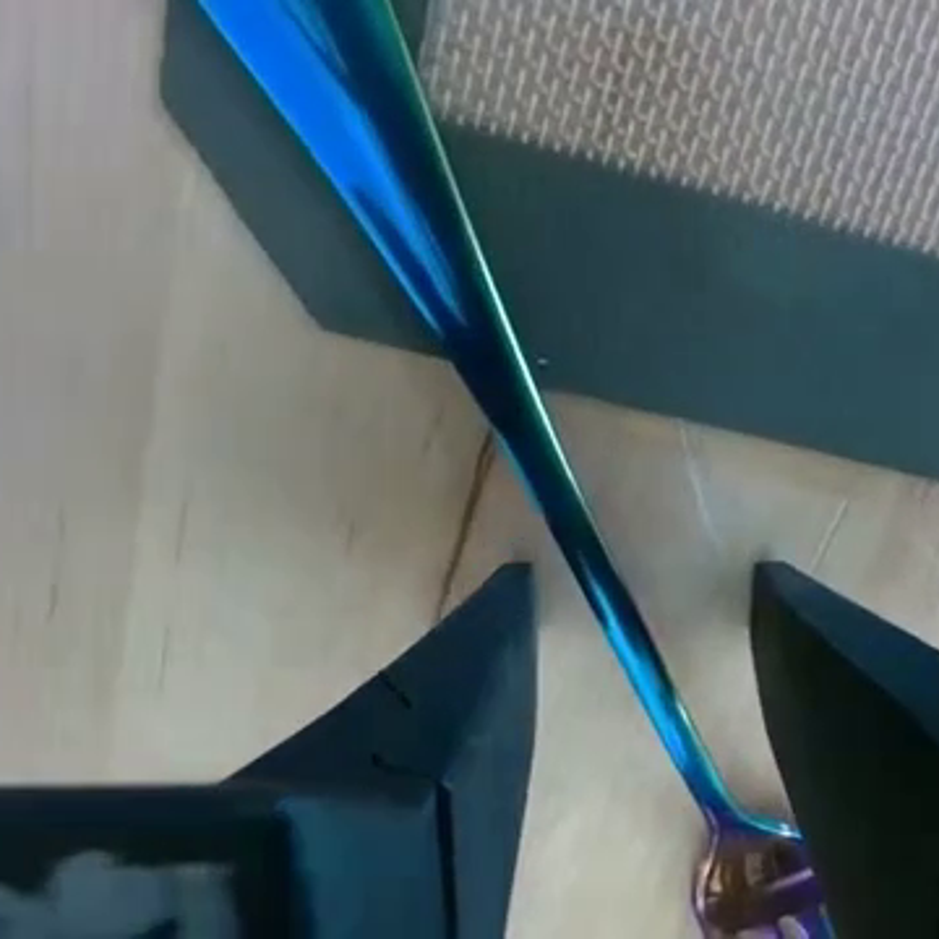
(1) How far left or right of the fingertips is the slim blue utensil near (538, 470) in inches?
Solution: 0.6in to the left
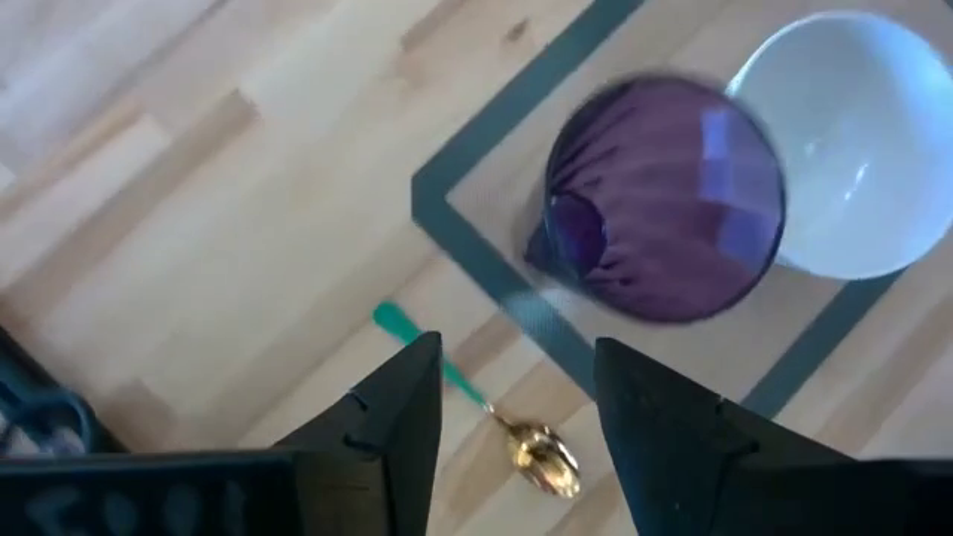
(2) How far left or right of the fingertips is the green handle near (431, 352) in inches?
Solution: 0.8in to the left
